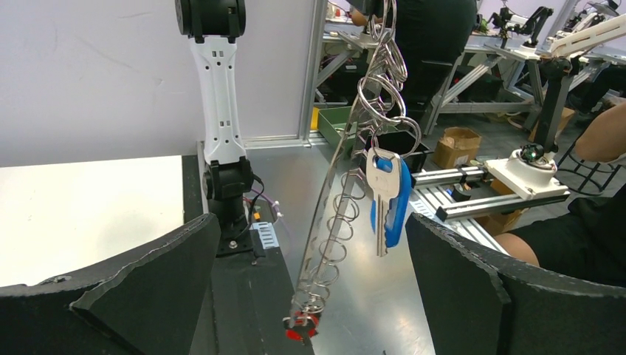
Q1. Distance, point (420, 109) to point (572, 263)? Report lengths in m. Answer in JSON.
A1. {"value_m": 1.445}

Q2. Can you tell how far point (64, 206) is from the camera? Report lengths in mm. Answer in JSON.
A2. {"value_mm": 609}

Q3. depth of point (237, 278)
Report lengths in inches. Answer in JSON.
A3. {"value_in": 21.0}

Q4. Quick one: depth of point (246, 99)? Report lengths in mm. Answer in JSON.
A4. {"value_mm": 838}

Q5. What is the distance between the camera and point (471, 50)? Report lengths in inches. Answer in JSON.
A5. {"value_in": 104.6}

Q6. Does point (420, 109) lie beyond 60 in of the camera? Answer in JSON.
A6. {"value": true}

